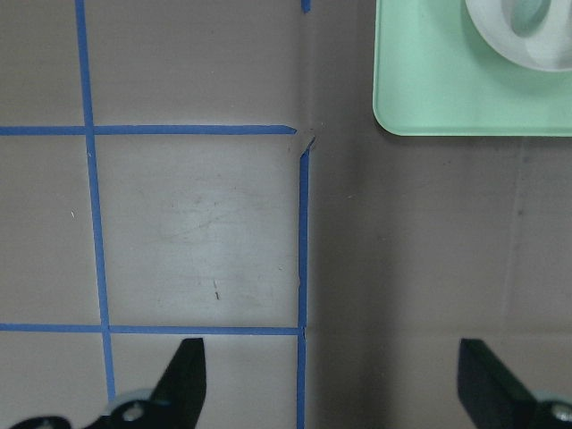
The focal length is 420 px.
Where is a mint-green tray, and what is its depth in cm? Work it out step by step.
Pixel: (441, 82)
Opposite edges: (472, 22), (472, 134)
Size in the image = 134 - 22 = 112 px
Physical size ~ 11.7 cm
Distance from the camera = focal length * physical size / size in the image = 420 * 11.7 / 112 = 43.9 cm
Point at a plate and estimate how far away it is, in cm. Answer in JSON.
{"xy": [545, 49], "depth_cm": 44.4}
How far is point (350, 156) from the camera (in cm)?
47.0
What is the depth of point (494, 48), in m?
0.430
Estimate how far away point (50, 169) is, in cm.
47.7
